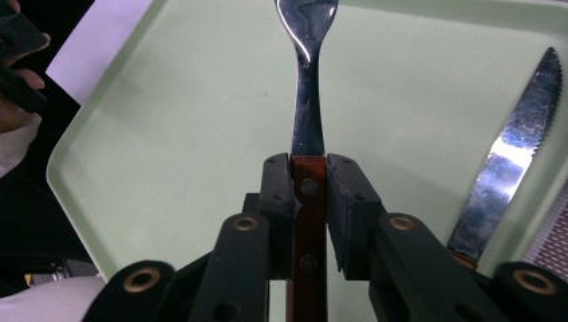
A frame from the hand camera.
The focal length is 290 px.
Work out how far the spot at pixel [415, 264] is from the camera's viewpoint.
Options: 2 inches | 4 inches
2 inches
What's the front-to-back distance from the wooden-handled steel fork at pixel [307, 101] to the serrated knife at pixel [509, 175], relative to the camera in inches? Round it.
1 inch.
Which has the lower depth value, the pale green plastic tray at pixel [166, 134] or the spot at pixel [418, 224]?
Options: the pale green plastic tray at pixel [166, 134] | the spot at pixel [418, 224]
the spot at pixel [418, 224]
Going by depth from the camera, is the spot at pixel [460, 73] the nearer one relative to the spot at pixel [279, 46]?
Options: Yes | No
Yes
Estimate how far from the lens the spot at pixel [169, 43] is.
Options: 12 inches | 22 inches
12 inches
I want the one farther from the camera, the spot at pixel [146, 55] or the spot at pixel [233, 226].
Options: the spot at pixel [146, 55] | the spot at pixel [233, 226]
the spot at pixel [146, 55]
